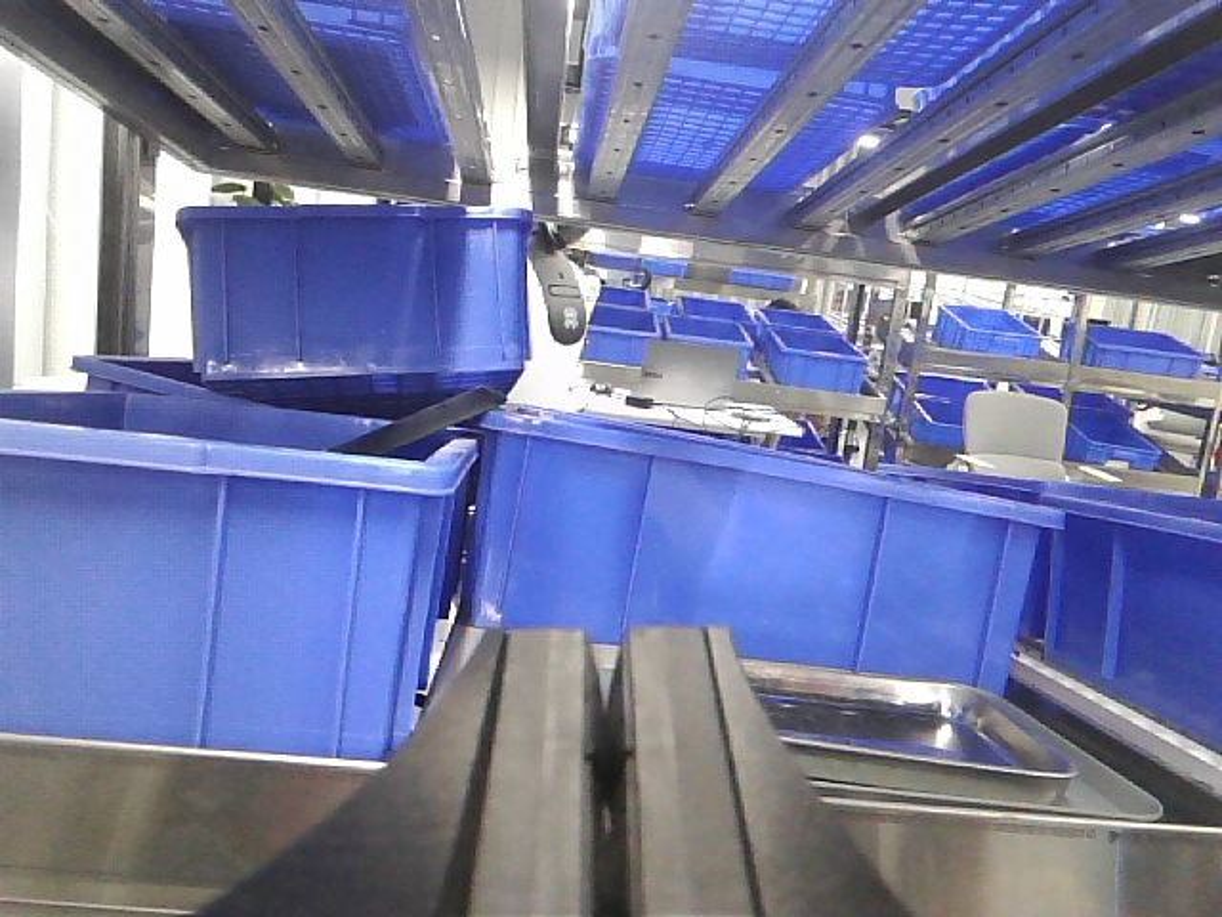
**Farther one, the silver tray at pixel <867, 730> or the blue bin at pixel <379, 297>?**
the blue bin

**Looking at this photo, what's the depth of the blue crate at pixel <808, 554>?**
75.9 centimeters

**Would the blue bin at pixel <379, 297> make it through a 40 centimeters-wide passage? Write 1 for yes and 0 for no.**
1

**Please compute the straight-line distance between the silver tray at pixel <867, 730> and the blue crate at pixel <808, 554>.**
14.1 centimeters

